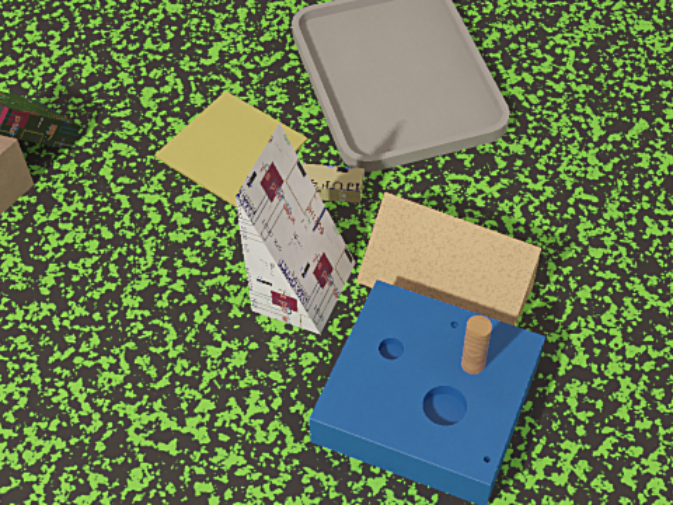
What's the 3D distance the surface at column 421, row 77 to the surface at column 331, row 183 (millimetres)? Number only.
143

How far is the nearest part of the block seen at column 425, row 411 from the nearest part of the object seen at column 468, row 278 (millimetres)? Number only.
9

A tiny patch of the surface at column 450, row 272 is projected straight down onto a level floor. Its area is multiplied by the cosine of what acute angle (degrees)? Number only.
44

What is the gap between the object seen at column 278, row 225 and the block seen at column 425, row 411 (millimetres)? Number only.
28

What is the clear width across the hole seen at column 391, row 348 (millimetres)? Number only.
17

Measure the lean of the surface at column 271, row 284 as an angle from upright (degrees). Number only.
0

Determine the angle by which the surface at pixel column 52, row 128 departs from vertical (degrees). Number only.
0

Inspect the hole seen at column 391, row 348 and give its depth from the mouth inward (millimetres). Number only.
9

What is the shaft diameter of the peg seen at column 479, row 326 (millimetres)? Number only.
16

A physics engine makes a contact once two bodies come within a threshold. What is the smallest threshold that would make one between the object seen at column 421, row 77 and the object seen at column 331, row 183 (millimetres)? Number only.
9

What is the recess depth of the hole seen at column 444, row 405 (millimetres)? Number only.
11

